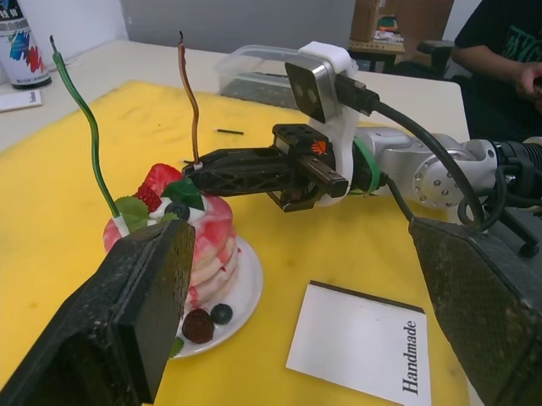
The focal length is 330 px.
If this image loads line by line from the bottom up, which of the dark berry or the cake appears on screen first?
[A] the dark berry
[B] the cake
=> [A] the dark berry
Where would you grab the cake, its right or left side, to pull it in toward the middle of the image?
[A] left
[B] right
=> [B] right
Suppose another picture is butted against this photo's left edge. Is the green leaf nearer that shared border than the opposite edge?
[A] no
[B] yes
=> [B] yes
Would swinging the camera right bring the cake closer to the middle of the image?
[A] yes
[B] no
=> [B] no
Which way should the green leaf slide to get farther from the centre of the photo, left or right?
[A] left
[B] right
=> [A] left
